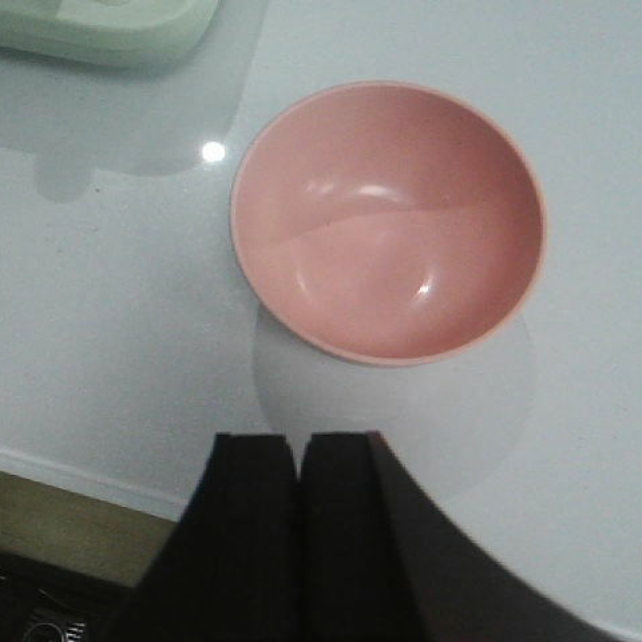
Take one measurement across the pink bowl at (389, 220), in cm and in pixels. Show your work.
Physical size ≈ 13.3 cm
Edge pixels: (232, 223), (543, 223)
Size in the image = 543 − 232 = 311 px
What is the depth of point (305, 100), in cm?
30.5
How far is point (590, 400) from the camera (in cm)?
31.5
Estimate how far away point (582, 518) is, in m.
0.295
